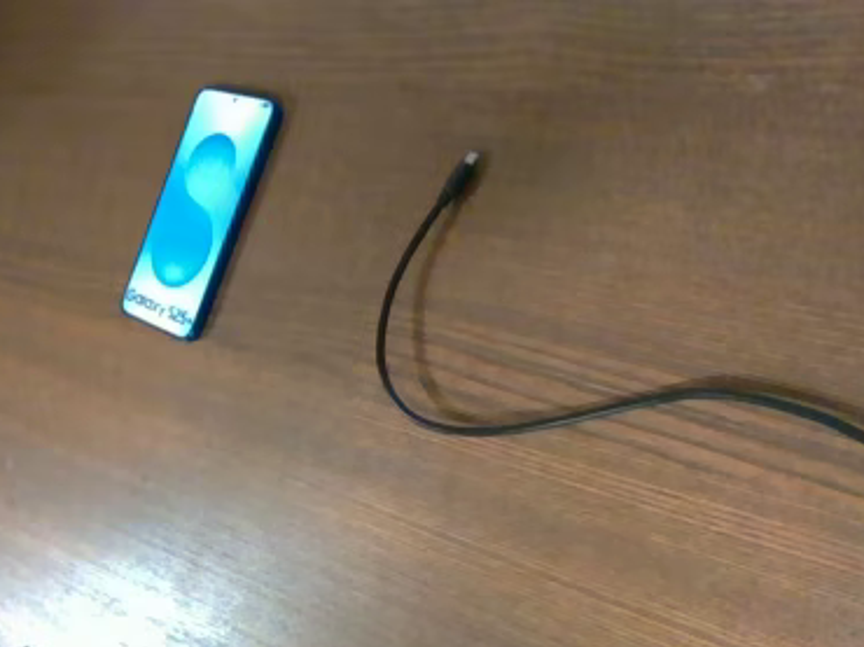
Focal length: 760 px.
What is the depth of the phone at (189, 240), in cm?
49.0
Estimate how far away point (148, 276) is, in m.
0.506
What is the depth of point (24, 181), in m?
0.600
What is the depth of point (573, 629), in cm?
34.6
